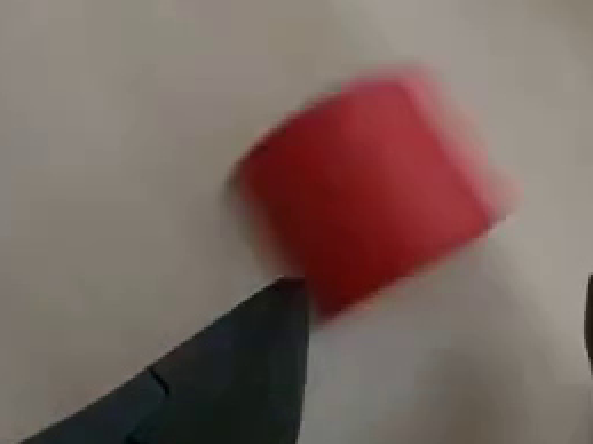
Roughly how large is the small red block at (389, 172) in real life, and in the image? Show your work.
Physical span ≈ 3.6 cm
Endpoints: (268, 246), (456, 133)
Span in the image = sqrt((456 - 268)^2 + (246 - 133)^2) = 219 px
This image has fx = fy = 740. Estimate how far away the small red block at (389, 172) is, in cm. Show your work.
Depth = focal length * physical span / span in the image = 740 * 3.6 / 219 = 12.2 cm
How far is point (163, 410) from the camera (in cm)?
6.6
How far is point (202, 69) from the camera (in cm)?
13.1
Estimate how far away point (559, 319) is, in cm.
13.5
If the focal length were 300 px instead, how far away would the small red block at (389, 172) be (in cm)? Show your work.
Depth = focal length * physical span / span in the image = 300 * 3.6 / 219 = 4.9 cm
